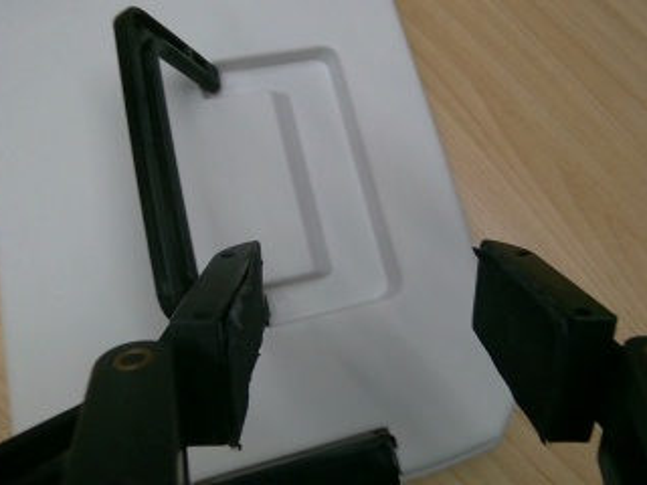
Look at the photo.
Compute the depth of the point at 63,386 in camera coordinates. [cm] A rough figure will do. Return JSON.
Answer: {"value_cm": 15}
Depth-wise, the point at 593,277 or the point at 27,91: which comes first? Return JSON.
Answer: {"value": "point at 27,91"}
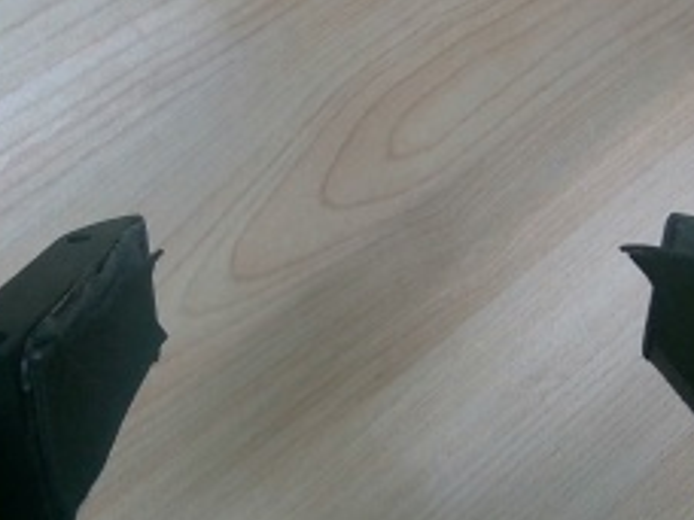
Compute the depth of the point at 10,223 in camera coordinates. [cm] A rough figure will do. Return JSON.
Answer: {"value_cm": 17}
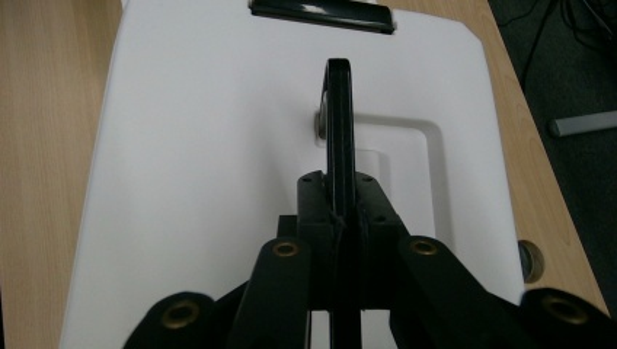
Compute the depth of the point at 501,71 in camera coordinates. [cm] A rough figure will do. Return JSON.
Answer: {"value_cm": 42}
